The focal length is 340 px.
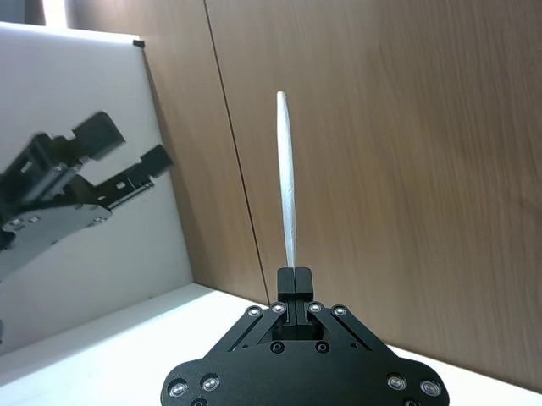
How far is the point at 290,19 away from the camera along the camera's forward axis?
42.8cm

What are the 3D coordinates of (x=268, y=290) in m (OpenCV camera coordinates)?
(-0.004, 0.160, 0.606)

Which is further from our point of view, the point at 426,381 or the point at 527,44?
the point at 527,44

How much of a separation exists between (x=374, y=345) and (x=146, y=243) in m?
0.778

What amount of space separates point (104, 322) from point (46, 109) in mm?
469

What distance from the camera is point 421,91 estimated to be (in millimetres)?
316

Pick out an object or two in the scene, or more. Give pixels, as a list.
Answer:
- straw (289,187)

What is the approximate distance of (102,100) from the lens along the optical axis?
2.525ft

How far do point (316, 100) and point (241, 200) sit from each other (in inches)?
10.12

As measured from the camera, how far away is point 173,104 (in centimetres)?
75.9

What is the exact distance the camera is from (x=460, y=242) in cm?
31.8

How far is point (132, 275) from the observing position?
79.7 centimetres

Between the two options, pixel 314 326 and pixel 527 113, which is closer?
pixel 314 326

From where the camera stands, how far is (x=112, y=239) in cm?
77.3

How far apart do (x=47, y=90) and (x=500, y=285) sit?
85.3 cm

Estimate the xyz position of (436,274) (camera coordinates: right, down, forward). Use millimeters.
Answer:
(171, 75, 344)

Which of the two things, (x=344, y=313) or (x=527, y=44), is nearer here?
(x=344, y=313)

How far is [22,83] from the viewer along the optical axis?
67.6 cm
